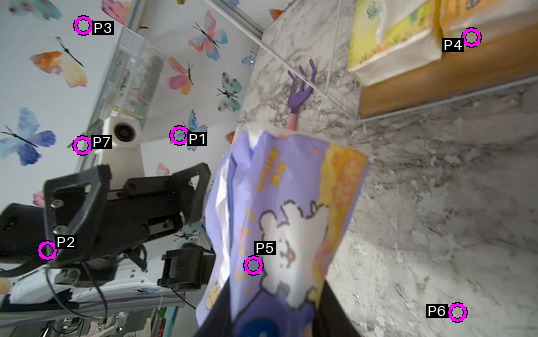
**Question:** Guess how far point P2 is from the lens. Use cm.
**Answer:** 13.0

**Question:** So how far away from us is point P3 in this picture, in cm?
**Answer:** 52.8

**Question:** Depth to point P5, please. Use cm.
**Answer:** 6.1

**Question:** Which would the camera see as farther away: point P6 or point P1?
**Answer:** point P1

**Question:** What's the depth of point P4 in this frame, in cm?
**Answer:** 17.9

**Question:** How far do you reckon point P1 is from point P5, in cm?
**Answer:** 72.3

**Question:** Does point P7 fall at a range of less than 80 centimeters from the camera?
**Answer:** yep

